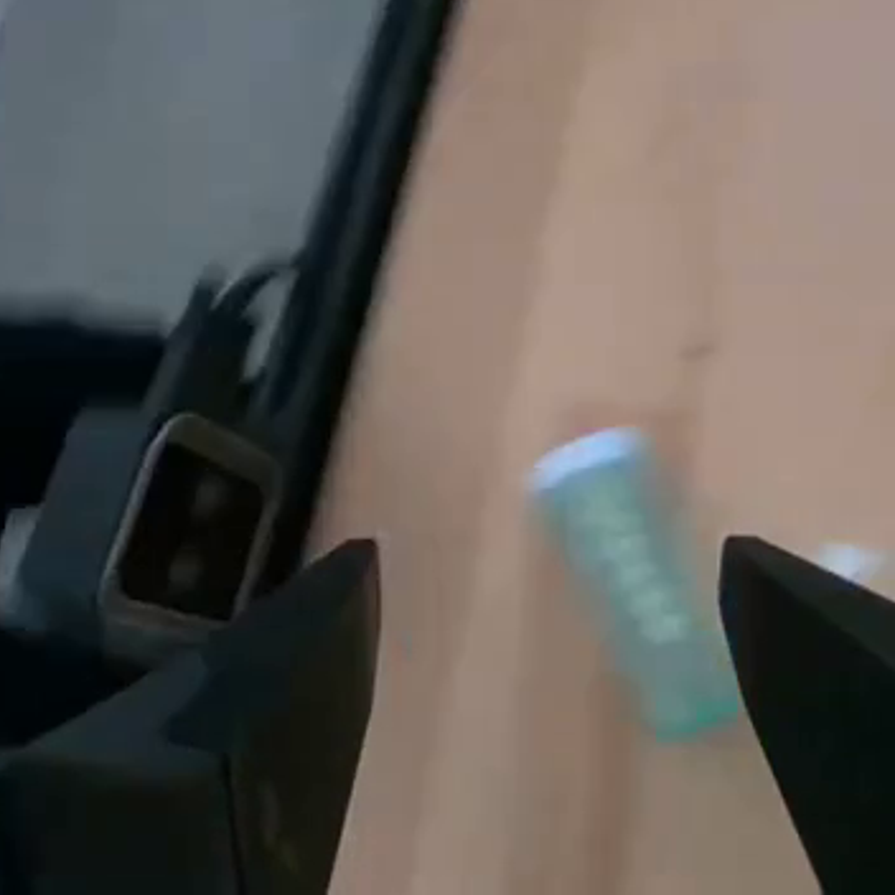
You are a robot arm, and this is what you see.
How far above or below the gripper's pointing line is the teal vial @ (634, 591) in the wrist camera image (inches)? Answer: Target offset 1.6 inches down.
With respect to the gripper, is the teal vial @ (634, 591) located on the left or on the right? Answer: Hmm, right.
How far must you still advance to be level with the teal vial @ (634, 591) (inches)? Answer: 2.5 inches along the approach axis.
